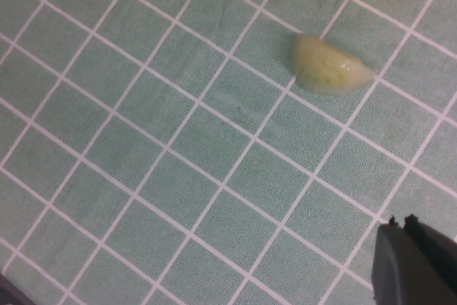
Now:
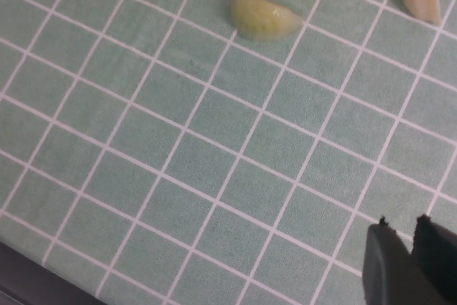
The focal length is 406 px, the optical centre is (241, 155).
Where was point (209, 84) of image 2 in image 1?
[256, 137]
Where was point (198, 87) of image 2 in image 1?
[243, 139]
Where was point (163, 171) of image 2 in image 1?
[193, 232]
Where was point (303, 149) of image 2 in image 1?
[356, 229]
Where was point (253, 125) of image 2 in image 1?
[301, 192]
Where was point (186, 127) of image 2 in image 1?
[224, 184]
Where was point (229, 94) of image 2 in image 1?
[277, 151]
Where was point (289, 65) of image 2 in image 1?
[351, 126]
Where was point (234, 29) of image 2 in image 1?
[292, 76]
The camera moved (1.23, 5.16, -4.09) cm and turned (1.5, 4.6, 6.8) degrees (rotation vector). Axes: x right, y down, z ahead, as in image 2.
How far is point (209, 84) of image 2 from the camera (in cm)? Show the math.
Same point in image 1: (256, 137)
Lens distortion: small
Without the rotation = (256, 137) rotated by (-1.5, -4.6, -6.8) degrees = (222, 148)
Disparity in y = 148 - 84 = 64 px
Pixels from centre = 148 - 155 = -7 px
Depth = (focal length × move down - pixels from centre × move ahead) / disparity = (406 × 5.16 - (-7) × (-4.09)) / 64 = (2094.96 - 28.63) / 64 = 2066.33 / 64 = 32.3 cm
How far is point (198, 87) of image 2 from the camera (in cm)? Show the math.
Same point in image 1: (243, 139)
Lens distortion: small
Without the rotation = (243, 139) rotated by (-1.5, -4.6, -6.8) degrees = (209, 151)
Disparity in y = 151 - 87 = 64 px
Pixels from centre = 151 - 155 = -4 px
Depth = (focal length × move down - pixels from centre × move ahead) / disparity = (406 × 5.16 - (-4) × (-4.09)) / 64 = (2094.96 - 16.36) / 64 = 2078.6 / 64 = 32.5 cm
